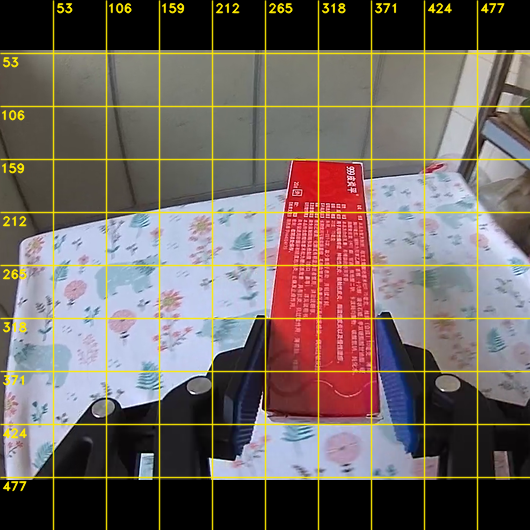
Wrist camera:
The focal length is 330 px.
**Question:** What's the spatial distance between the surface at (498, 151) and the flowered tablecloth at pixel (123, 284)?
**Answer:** 1.183 m

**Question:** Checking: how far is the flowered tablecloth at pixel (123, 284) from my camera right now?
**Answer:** 0.266 m

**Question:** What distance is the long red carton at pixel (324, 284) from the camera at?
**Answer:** 0.131 m

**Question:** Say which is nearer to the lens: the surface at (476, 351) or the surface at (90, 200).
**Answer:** the surface at (476, 351)

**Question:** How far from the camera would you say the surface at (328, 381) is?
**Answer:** 0.107 m

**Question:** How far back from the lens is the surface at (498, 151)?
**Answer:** 0.886 m

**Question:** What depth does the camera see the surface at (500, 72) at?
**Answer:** 0.449 m

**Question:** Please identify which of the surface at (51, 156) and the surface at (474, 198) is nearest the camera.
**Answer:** the surface at (474, 198)

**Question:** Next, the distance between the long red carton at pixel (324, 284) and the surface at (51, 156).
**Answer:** 0.982 m

